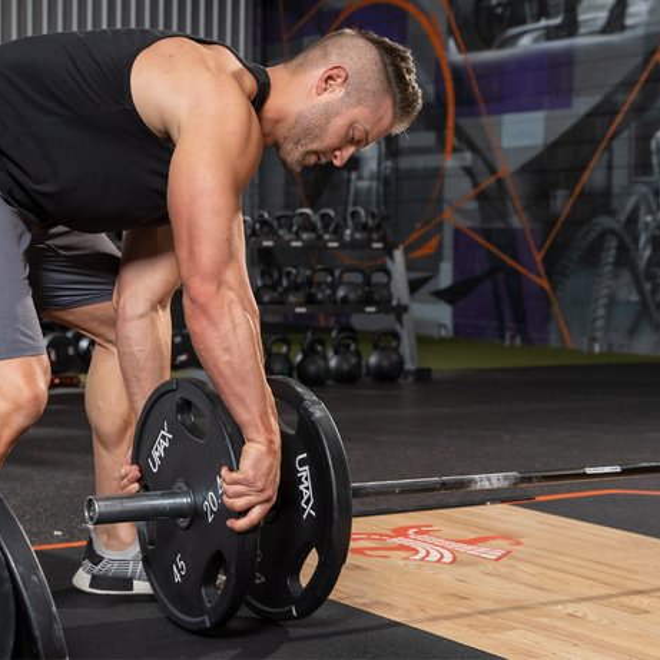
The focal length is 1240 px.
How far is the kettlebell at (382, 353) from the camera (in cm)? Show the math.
Edge pixels: (385, 331), (385, 382)
Real size ≈ 26.5 cm
Apparent size = 382 - 331 = 51 px
Depth = focal length × real size / apparent size = 1240 × 26.5 / 51 = 644.3 cm
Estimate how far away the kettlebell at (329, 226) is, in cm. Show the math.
Edge pixels: (329, 208), (329, 240)
Real size ≈ 17.4 cm
Apparent size = 240 - 208 = 32 px
Depth = focal length × real size / apparent size = 1240 × 17.4 / 32 = 674.2 cm
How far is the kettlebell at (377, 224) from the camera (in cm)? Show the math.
Edge pixels: (377, 210), (377, 242)
Real size ≈ 17.0 cm
Apparent size = 242 - 210 = 32 px
Depth = focal length × real size / apparent size = 1240 × 17.0 / 32 = 658.8 cm
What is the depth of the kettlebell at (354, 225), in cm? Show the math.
Edge pixels: (357, 205), (355, 240)
Real size ≈ 18.8 cm
Apparent size = √((357 - 355)² + (240 - 205)²) = 35 px
Depth = focal length × real size / apparent size = 1240 × 18.8 / 35 = 666.1 cm
